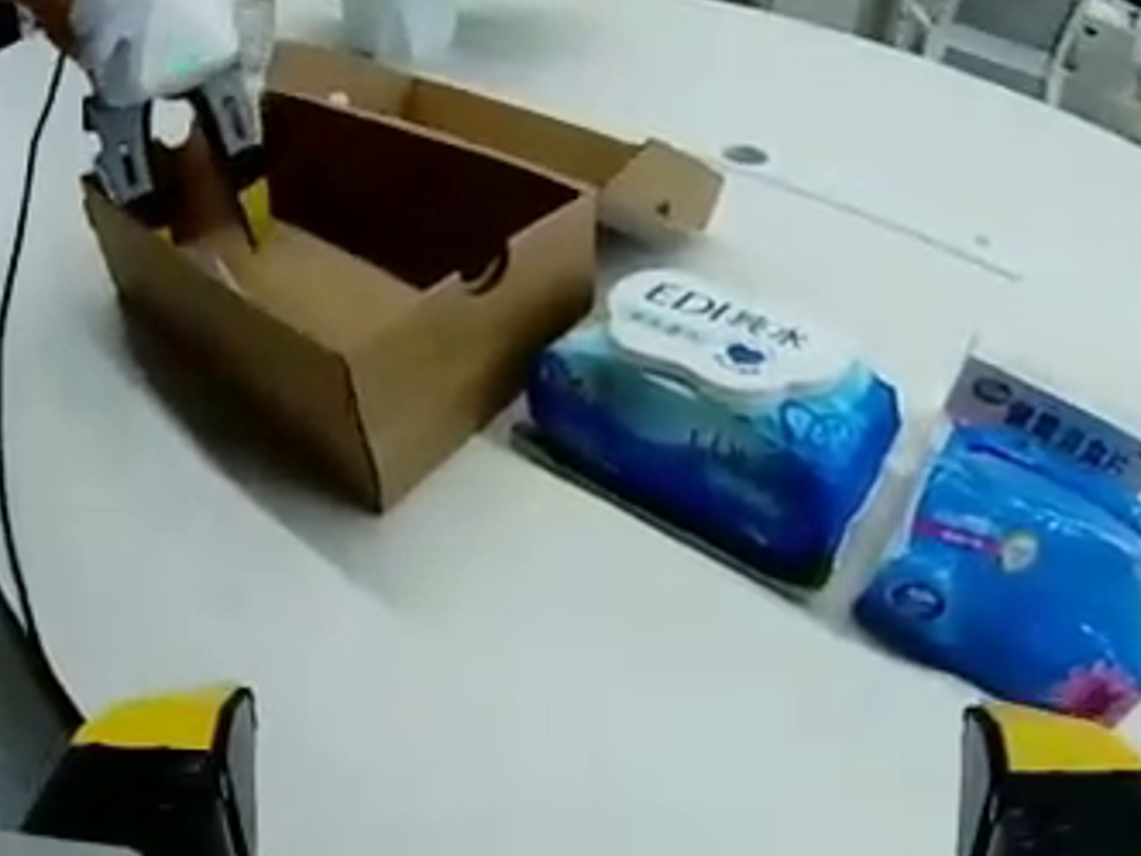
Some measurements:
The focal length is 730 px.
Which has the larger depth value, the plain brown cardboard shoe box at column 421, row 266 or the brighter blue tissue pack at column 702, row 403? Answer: The plain brown cardboard shoe box.
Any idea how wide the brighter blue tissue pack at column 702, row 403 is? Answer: 14.0 cm.
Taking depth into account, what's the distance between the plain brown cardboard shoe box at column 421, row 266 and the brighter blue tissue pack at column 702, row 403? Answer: 22.4 cm.
